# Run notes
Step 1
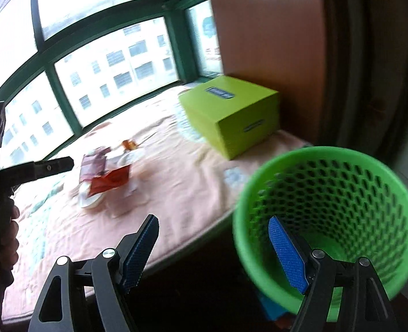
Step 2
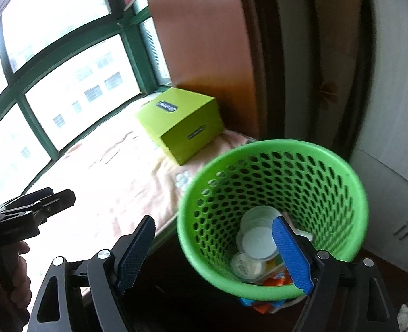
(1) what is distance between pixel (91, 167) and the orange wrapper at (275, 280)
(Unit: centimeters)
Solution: 60.5
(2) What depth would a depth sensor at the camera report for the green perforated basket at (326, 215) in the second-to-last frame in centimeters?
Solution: 30.6
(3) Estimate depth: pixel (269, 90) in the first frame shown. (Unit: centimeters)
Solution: 30.1
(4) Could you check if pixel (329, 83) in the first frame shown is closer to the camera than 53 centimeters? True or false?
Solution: True
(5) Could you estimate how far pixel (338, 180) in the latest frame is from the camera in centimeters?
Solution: 22.4
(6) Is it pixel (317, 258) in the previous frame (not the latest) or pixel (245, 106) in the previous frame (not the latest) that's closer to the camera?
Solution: pixel (317, 258) in the previous frame (not the latest)
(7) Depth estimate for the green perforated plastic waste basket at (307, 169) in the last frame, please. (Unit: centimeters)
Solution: 29.1
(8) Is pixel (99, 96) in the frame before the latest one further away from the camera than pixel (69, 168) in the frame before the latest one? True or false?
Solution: True
